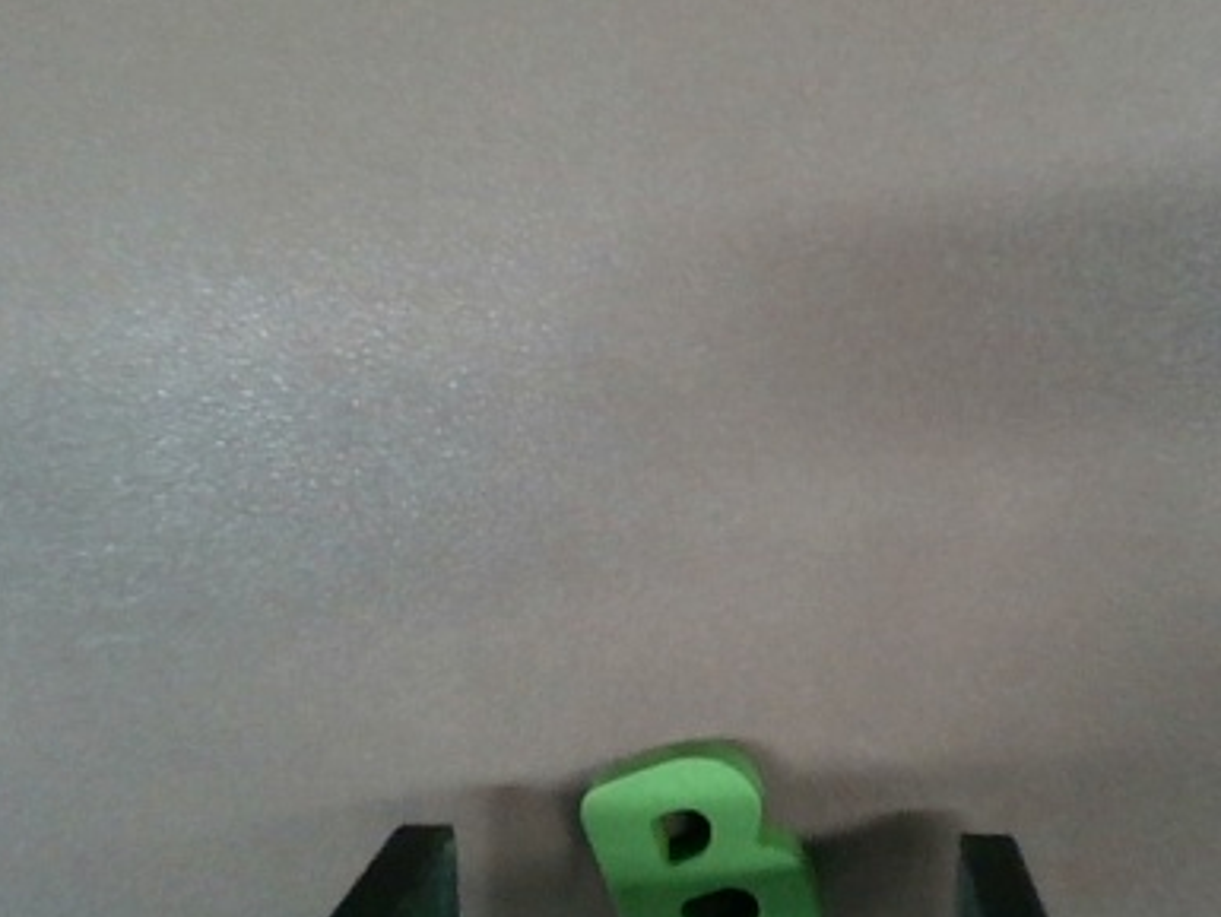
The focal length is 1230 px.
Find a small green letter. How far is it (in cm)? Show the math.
Location: (718, 902)
Edge pixels: (617, 903), (788, 834)
Apparent size = sqrt((788 - 617)**2 + (903 - 834)**2) = 184 px
Real size ~ 2.4 cm
Depth = focal length * real size / apparent size = 1230 * 2.4 / 184 = 16.0 cm
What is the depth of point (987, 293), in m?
0.157
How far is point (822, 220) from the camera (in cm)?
15.7
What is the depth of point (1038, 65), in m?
0.155
